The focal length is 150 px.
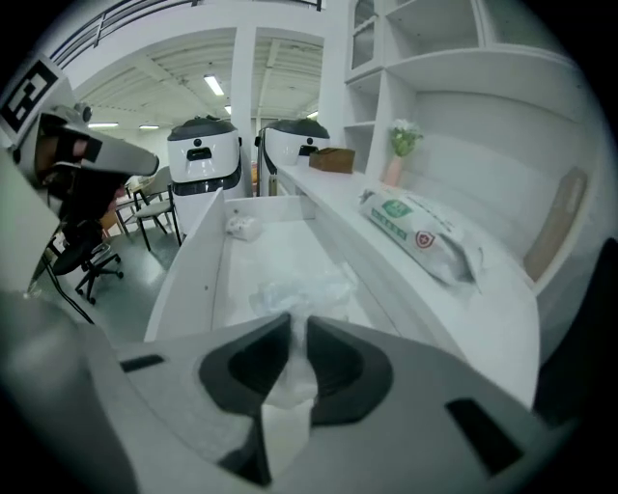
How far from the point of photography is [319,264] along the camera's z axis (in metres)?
0.318

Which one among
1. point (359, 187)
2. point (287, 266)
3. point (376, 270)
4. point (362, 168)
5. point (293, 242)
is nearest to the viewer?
point (376, 270)

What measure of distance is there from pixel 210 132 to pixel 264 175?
20.75 inches

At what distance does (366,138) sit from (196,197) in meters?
1.186

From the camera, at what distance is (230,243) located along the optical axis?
13.99 inches

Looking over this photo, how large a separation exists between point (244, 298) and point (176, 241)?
181.5cm

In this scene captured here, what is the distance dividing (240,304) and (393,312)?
25.7 cm

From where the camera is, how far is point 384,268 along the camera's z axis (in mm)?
149

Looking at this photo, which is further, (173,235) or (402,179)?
(173,235)

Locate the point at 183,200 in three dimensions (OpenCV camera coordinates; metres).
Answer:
(-0.859, -0.333, 0.849)

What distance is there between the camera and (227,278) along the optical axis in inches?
10.60

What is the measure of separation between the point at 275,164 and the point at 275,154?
0.073 meters

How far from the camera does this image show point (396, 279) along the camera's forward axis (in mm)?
135

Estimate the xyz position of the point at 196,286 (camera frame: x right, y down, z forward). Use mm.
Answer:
(-146, 54, 169)

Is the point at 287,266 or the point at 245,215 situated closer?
the point at 287,266

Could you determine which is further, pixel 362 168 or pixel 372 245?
pixel 362 168

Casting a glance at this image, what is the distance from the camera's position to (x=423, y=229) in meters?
0.122

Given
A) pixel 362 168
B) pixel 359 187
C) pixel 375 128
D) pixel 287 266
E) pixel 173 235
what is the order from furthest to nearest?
pixel 173 235
pixel 362 168
pixel 375 128
pixel 359 187
pixel 287 266

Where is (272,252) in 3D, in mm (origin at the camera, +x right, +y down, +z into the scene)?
(-73, 14, 341)

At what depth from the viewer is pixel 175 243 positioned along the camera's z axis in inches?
53.68

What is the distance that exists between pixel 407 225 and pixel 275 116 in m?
5.212

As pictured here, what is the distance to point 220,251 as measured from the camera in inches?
12.44

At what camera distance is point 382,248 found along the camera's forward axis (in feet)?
0.530
